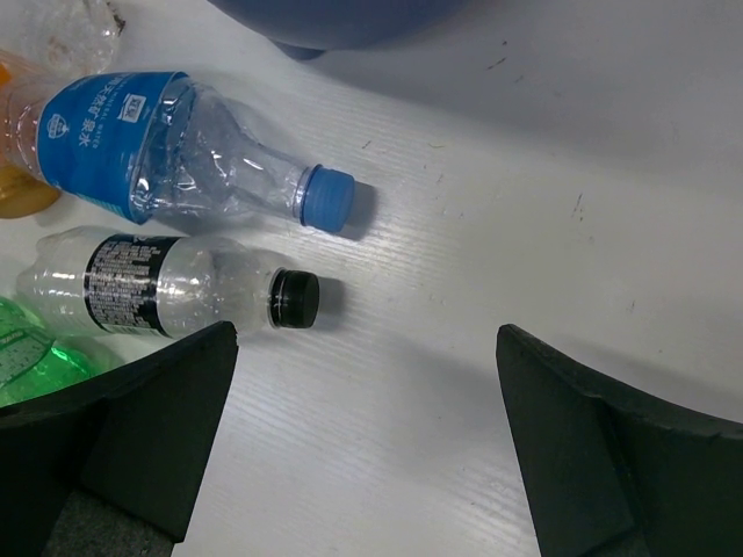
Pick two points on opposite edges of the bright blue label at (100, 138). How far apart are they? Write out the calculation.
True span ≈ 7.2 cm
Edge pixels: (83, 198), (119, 73)
Span in pixels = √((119 − 83)² + (198 − 73)²) = 130 px
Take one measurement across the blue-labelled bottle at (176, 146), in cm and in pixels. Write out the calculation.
True span ≈ 7.8 cm
Edge pixels: (173, 216), (180, 73)
Span in pixels = √((180 − 173)² + (216 − 73)²) = 143 px
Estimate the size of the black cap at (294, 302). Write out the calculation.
True span ≈ 2.8 cm
Edge pixels: (292, 327), (297, 271)
Span in pixels = √((297 − 292)² + (327 − 271)²) = 56 px
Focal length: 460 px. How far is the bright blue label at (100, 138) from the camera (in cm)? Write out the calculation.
Depth = focal length × true span ÷ span in pixels = 460 × 7.2 ÷ 130 = 25.5 cm
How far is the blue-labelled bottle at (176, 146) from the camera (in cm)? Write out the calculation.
Depth = focal length × true span ÷ span in pixels = 460 × 7.8 ÷ 143 = 25.1 cm
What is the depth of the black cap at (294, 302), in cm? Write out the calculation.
Depth = focal length × true span ÷ span in pixels = 460 × 2.8 ÷ 56 = 23.0 cm
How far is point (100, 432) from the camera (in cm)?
7.9
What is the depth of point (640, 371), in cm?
21.7
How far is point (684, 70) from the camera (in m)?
0.215
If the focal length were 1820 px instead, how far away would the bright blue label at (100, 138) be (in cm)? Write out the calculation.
Depth = focal length × true span ÷ span in pixels = 1820 × 7.2 ÷ 130 = 100.8 cm
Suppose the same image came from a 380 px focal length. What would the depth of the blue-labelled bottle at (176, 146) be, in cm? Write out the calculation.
Depth = focal length × true span ÷ span in pixels = 380 × 7.8 ÷ 143 = 20.7 cm
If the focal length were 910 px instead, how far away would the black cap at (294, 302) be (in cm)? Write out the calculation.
Depth = focal length × true span ÷ span in pixels = 910 × 2.8 ÷ 56 = 45.5 cm
